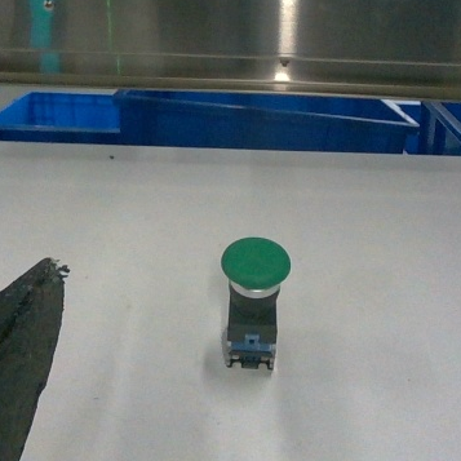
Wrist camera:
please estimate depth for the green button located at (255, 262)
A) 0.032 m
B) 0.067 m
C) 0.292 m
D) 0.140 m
C

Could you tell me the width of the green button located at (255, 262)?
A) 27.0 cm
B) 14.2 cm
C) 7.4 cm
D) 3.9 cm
D

